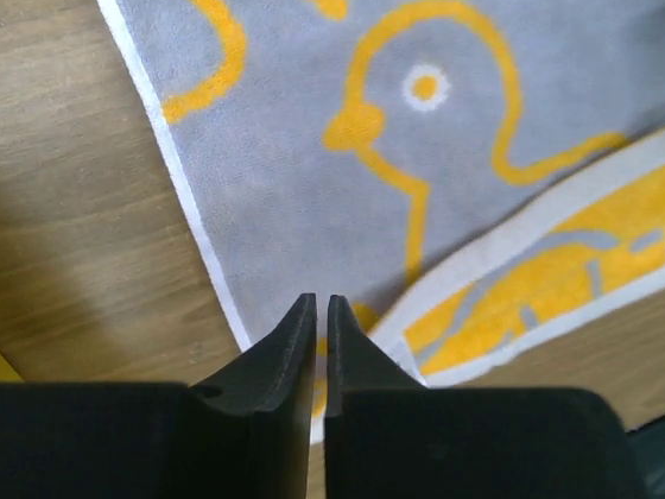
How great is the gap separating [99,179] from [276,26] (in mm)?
88

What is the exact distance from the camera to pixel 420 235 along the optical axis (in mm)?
213

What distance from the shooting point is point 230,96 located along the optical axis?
17.4 cm

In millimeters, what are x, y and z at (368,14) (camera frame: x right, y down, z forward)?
(14, -89, 175)

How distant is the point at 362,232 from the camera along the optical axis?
208mm

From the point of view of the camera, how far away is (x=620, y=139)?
0.721 ft

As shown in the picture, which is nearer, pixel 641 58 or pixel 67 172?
pixel 67 172

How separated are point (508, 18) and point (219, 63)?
0.393ft

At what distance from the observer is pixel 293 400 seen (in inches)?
3.46

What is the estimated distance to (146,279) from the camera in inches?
7.57

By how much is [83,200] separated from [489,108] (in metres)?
0.170

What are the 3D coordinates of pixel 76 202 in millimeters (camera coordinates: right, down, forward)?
(-97, -18, 176)

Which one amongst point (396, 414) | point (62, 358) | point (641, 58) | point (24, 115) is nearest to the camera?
point (396, 414)

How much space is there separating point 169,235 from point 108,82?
6.0cm

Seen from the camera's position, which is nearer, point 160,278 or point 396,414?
point 396,414

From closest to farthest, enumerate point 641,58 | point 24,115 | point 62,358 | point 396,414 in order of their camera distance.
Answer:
point 396,414, point 24,115, point 62,358, point 641,58

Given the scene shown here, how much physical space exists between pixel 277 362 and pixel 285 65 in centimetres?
12.7

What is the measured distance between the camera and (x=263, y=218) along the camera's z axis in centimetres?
19.6

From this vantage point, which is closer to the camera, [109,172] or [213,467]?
[213,467]

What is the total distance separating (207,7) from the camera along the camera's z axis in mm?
160

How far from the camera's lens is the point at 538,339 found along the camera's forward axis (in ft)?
0.840

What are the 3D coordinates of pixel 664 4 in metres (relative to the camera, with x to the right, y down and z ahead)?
(0.151, -0.111, 0.205)

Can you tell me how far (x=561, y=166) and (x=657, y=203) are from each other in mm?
65
